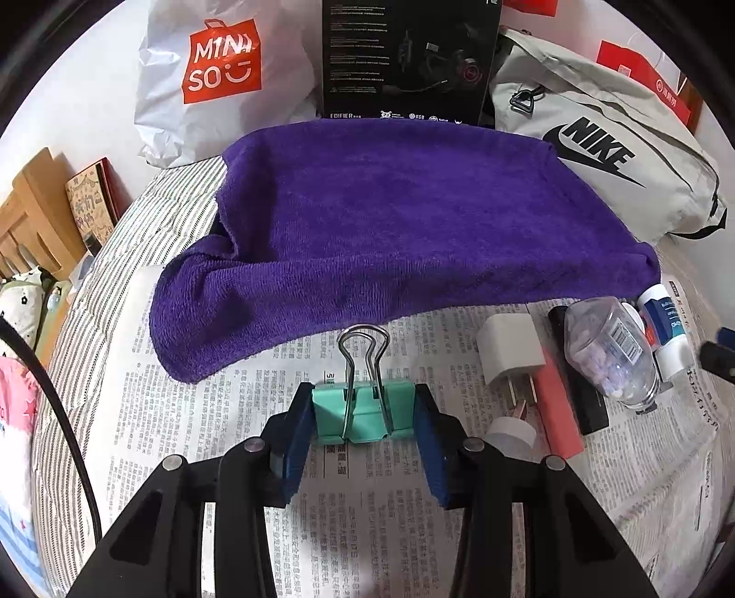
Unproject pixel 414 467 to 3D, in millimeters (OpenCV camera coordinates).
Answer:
(21, 63, 106)

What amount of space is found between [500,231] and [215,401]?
0.214 m

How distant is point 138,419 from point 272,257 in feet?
0.403

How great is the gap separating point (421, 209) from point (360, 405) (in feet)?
0.488

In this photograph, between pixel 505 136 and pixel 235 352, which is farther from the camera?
pixel 505 136

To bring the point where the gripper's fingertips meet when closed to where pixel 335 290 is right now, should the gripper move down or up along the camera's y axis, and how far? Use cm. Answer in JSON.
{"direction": "up", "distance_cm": 4.7}

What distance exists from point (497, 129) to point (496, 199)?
0.203 m

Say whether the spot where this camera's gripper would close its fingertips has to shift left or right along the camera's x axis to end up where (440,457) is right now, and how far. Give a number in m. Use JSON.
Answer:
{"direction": "right", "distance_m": 0.022}

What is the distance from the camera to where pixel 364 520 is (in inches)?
3.64

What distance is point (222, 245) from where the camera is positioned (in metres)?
0.130

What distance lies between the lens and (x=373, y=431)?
109mm

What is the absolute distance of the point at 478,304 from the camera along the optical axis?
14.5 centimetres

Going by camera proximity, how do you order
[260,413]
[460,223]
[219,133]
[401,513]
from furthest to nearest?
1. [219,133]
2. [460,223]
3. [260,413]
4. [401,513]

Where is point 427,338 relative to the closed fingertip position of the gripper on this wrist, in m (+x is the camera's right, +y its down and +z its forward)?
(0.033, -0.025, 0.010)

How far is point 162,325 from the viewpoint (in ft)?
0.351

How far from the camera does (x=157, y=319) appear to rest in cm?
10.7

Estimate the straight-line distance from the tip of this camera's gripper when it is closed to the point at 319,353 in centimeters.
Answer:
2.8

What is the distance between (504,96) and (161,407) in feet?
1.523

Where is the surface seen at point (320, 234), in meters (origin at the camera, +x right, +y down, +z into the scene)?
(-0.028, -0.054, 0.175)

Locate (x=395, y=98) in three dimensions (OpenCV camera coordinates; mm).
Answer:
(40, -273, 269)

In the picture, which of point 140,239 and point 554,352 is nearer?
point 554,352

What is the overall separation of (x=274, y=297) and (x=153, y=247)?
15.5 centimetres

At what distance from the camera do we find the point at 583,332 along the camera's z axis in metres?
0.109

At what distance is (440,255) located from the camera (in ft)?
0.402

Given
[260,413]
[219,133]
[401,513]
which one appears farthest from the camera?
[219,133]

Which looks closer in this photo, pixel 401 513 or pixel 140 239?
pixel 401 513

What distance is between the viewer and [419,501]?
0.098 metres
